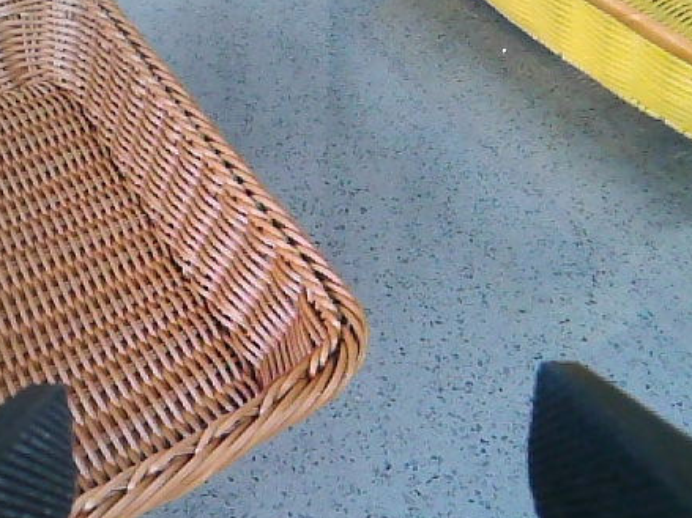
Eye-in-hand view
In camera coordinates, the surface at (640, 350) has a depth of 35.3cm.
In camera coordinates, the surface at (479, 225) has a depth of 40.2cm.
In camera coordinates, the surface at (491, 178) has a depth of 42.4cm.
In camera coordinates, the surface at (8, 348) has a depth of 34.0cm.
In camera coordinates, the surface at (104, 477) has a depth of 30.2cm.
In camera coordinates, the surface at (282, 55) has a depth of 50.0cm.
